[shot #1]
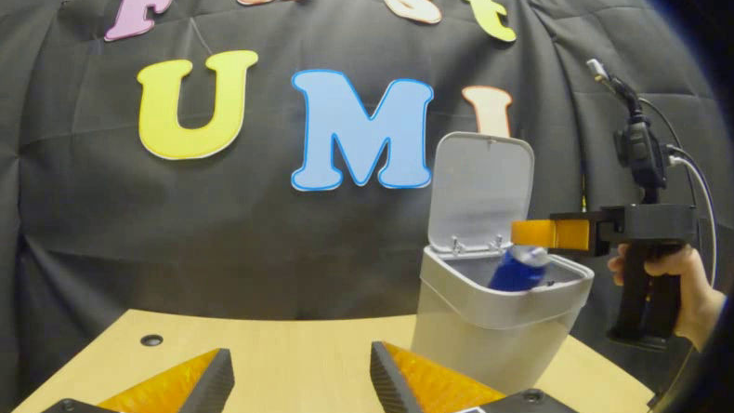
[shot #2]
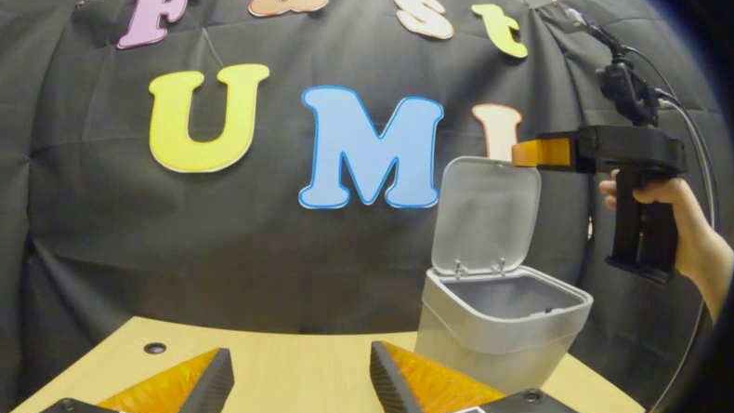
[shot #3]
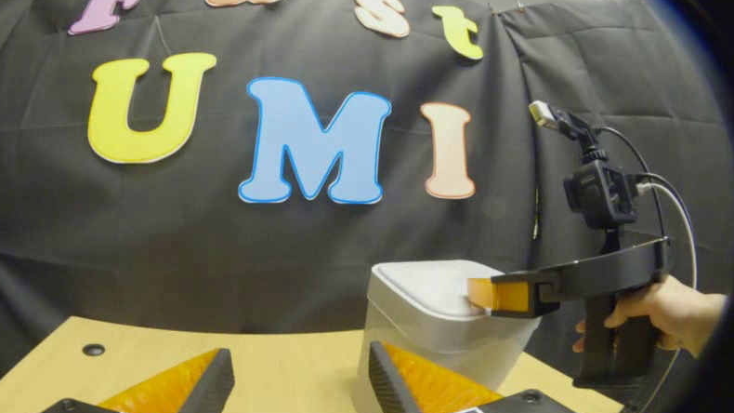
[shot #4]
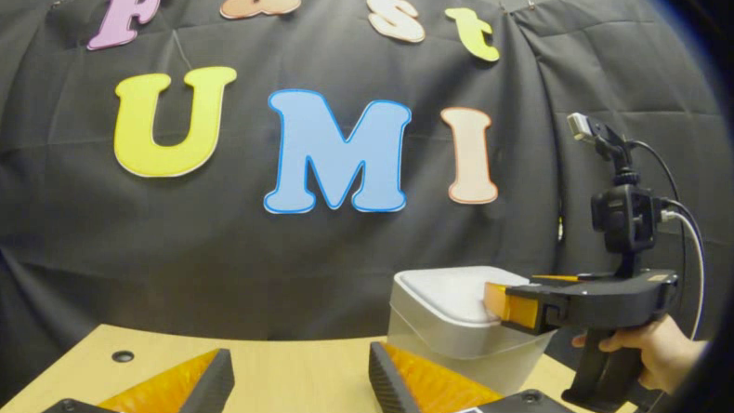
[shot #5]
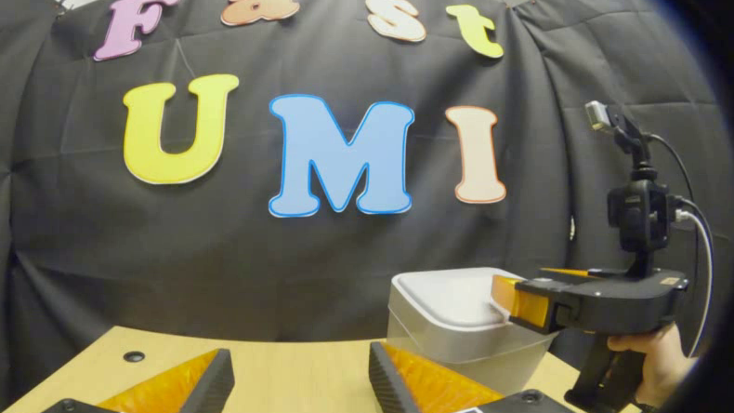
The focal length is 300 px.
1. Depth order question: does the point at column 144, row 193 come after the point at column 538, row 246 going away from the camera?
no
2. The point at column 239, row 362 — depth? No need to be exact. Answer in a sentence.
I'd say 552 mm.
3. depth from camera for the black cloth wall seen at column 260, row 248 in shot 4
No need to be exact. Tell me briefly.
Close to 646 mm.
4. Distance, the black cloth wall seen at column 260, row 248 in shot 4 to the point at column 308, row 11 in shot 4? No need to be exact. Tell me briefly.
About 731 mm apart.
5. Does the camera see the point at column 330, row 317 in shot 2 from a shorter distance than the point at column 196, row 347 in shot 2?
no
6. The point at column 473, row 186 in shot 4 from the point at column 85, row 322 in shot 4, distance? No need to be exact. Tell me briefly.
Straight line: 1209 mm.
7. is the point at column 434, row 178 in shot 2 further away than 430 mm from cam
yes
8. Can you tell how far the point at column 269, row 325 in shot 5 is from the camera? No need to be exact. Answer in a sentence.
The camera is 678 mm from the point at column 269, row 325 in shot 5.
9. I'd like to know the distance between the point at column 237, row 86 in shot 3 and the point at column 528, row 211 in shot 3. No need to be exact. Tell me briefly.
1087 mm
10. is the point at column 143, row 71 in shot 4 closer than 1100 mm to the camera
yes
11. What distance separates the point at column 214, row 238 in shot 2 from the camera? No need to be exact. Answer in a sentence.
That's 602 mm.
